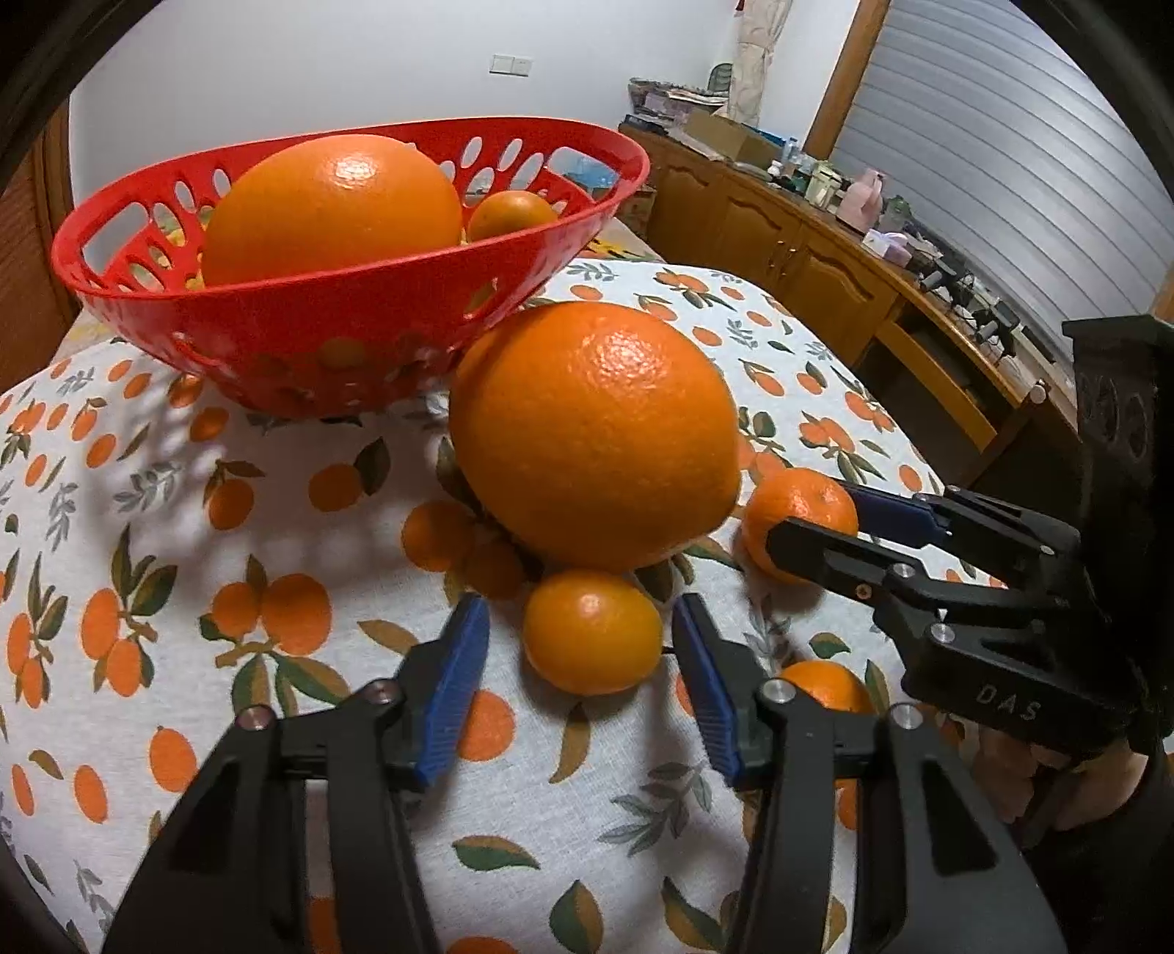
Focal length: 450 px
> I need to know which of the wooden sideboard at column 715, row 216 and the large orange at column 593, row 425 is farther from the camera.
wooden sideboard
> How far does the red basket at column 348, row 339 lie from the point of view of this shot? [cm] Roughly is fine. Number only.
9
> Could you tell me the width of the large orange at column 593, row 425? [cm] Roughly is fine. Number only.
7
